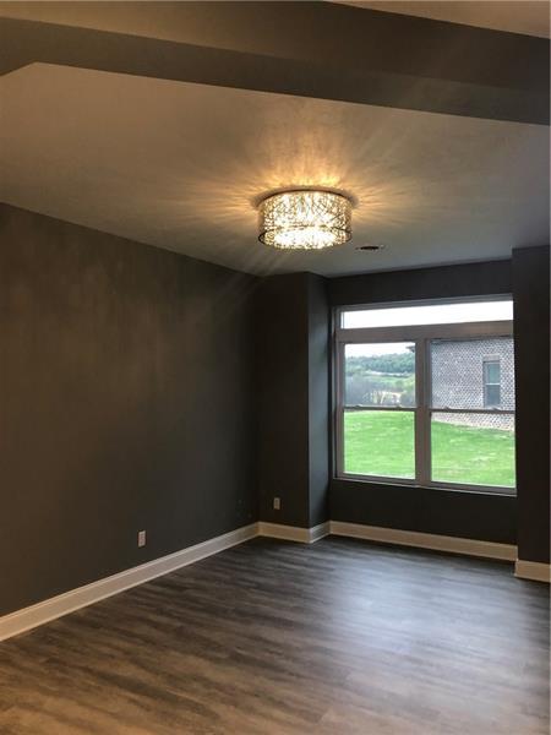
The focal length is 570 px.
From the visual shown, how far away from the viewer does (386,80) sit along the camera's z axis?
154cm

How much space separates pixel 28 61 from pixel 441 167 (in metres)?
1.95

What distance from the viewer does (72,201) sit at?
329cm

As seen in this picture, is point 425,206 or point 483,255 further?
point 483,255

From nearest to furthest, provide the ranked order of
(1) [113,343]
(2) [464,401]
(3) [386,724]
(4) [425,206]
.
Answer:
1. (3) [386,724]
2. (4) [425,206]
3. (1) [113,343]
4. (2) [464,401]

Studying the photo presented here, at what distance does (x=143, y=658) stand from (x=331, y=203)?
2636mm

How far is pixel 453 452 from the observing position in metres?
5.11

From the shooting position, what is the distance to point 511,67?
1.61 meters

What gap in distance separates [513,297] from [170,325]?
2.74m

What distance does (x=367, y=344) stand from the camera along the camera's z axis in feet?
18.2

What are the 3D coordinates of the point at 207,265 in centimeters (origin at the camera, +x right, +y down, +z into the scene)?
(-59, -89, 495)

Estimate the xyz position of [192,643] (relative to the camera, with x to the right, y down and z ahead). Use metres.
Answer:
(-0.47, 1.57, 3.23)

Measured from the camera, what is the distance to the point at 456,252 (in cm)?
460

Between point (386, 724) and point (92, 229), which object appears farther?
point (92, 229)

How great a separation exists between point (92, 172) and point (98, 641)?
101 inches

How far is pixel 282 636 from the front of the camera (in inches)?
130

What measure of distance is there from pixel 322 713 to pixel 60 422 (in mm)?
2270

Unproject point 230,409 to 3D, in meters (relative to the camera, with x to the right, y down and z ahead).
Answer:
(-0.41, 0.39, 5.23)

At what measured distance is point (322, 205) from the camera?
9.87 feet

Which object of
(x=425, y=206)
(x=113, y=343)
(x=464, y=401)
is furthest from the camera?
(x=464, y=401)

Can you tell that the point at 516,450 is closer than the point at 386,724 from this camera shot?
No

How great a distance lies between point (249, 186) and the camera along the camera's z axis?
9.86 feet

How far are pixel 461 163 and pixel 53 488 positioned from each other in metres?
3.00
